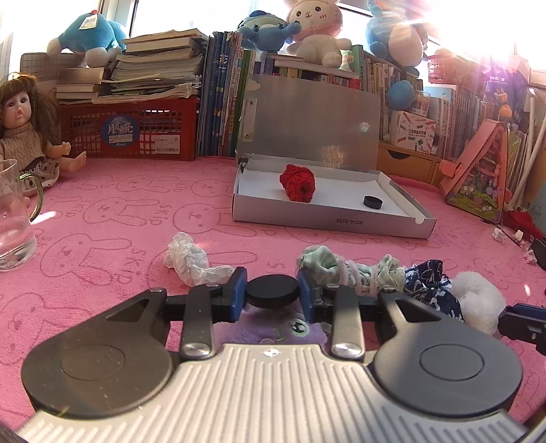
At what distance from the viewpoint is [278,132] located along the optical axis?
53.1 centimetres

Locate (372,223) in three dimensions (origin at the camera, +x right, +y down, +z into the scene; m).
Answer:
(0.132, 0.011, 0.321)

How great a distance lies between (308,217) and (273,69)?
0.393m

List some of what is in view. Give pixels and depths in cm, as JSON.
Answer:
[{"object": "flat black disc", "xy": [272, 290], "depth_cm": 13.0}, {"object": "red knitted roll", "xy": [298, 183], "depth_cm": 36.1}, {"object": "pink cloth", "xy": [119, 222], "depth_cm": 27.6}]

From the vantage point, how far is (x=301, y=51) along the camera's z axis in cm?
53.2

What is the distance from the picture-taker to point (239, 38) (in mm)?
451

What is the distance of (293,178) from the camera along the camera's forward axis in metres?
0.375

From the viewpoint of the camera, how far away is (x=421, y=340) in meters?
0.057

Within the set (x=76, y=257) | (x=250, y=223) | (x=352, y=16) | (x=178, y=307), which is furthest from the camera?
(x=352, y=16)

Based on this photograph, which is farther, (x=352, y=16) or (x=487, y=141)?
(x=352, y=16)

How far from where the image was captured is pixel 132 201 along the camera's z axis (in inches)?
12.88

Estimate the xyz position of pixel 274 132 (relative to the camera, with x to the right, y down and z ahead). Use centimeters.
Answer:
(0.4, -17.6, 53.0)

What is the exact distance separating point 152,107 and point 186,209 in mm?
307

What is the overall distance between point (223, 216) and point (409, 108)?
1.839 ft

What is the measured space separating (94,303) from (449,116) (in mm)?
830

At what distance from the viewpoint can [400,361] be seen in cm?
5.1

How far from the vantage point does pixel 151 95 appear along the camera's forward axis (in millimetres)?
393

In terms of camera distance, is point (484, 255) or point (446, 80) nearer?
point (484, 255)
